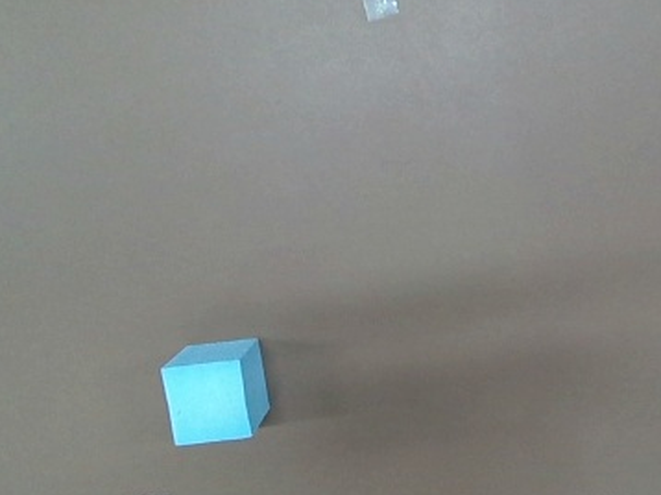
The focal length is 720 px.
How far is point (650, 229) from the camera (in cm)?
56.8
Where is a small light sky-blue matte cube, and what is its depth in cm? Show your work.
Position in the image: (216, 394)
Edges: (167, 399), (264, 385)
Apparent size = √((264 - 167)² + (399 - 385)²) = 98 px
True size ≈ 7.2 cm
Distance = focal length · true size / apparent size = 720 · 7.2 / 98 = 52.9 cm
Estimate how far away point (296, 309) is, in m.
0.58
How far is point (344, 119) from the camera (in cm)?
55.4
